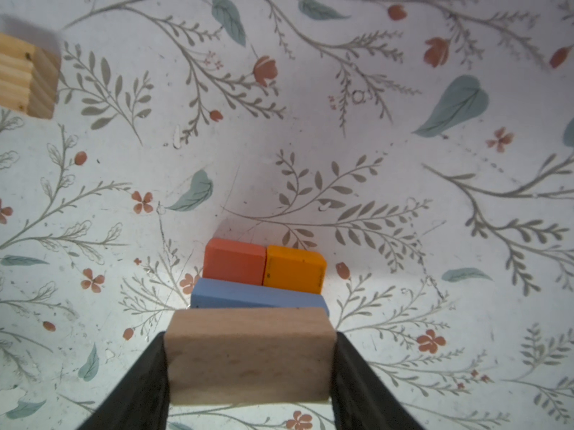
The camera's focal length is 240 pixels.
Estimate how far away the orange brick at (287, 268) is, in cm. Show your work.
Actual size ≈ 2.8 cm
Edge pixels: (265, 265), (325, 274)
Size in the image = √((325 - 265)² + (274 - 265)²) = 61 px
Distance from the camera = focal length × actual size / size in the image = 240 × 2.8 / 61 = 11.0 cm
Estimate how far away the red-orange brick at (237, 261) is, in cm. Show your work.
Actual size ≈ 3.0 cm
Edge pixels: (204, 257), (265, 265)
Size in the image = √((265 - 204)² + (265 - 257)²) = 62 px
Distance from the camera = focal length × actual size / size in the image = 240 × 3.0 / 62 = 11.6 cm
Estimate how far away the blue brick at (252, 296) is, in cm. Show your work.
Actual size ≈ 6.0 cm
Edge pixels: (191, 293), (324, 300)
Size in the image = √((324 - 191)² + (300 - 293)²) = 133 px
Distance from the camera = focal length × actual size / size in the image = 240 × 6.0 / 133 = 10.8 cm
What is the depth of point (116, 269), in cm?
13.7
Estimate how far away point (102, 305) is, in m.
0.14
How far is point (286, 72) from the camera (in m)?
0.11
